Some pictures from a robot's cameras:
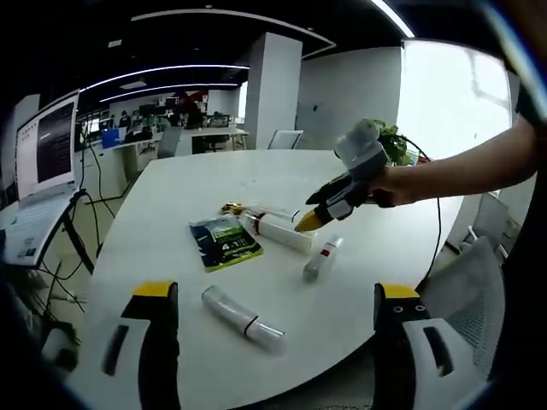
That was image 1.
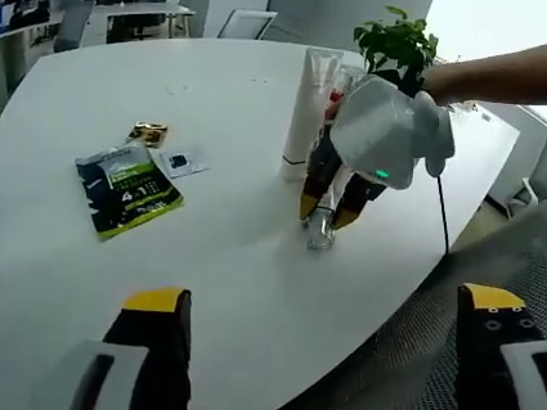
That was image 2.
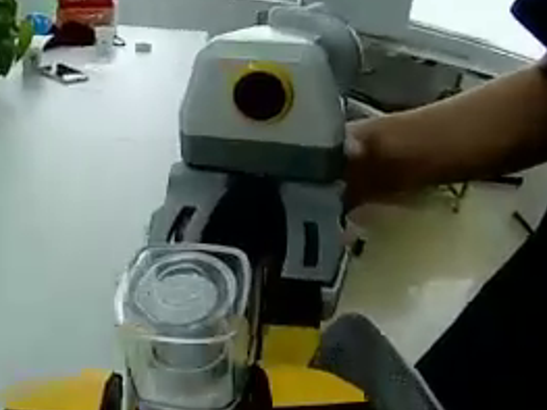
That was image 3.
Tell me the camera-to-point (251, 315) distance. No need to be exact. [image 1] about 0.20 m
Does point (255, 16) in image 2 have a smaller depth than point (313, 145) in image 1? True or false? true
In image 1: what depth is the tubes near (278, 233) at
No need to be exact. about 0.36 m
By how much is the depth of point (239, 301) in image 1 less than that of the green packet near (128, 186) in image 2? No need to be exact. 0.08 m
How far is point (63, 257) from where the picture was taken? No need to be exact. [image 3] about 0.48 m
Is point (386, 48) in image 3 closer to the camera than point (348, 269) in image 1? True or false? false
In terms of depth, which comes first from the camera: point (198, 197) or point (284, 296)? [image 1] point (284, 296)
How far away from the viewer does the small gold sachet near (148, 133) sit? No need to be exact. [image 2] about 0.42 m
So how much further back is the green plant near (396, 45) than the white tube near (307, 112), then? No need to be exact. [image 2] about 0.51 m
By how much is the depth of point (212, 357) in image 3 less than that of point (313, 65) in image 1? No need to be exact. 2.93 m
